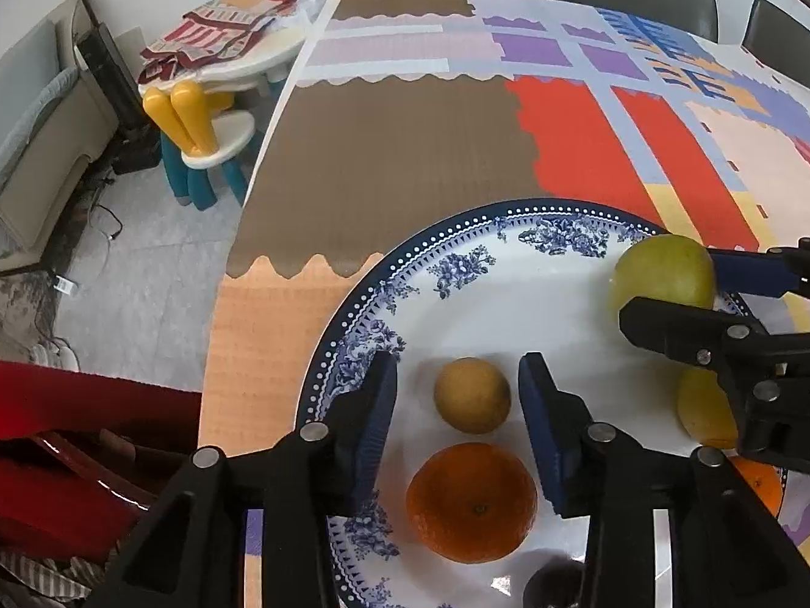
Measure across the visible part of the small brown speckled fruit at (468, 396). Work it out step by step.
Physical size ≈ 2.5 cm
Opposite edges: (434, 396), (510, 396)
Size in the image = 510 − 434 = 76 px
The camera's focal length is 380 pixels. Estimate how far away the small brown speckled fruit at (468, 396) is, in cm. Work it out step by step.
Distance from the camera = focal length × physical size ÷ size in the image = 380 × 2.5 ÷ 76 = 12.5 cm
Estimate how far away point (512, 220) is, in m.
0.170
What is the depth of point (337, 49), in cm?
28.5
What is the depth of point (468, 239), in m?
0.162
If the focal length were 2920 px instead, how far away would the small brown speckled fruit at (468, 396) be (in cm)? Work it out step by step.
Distance from the camera = focal length × physical size ÷ size in the image = 2920 × 2.5 ÷ 76 = 96.1 cm
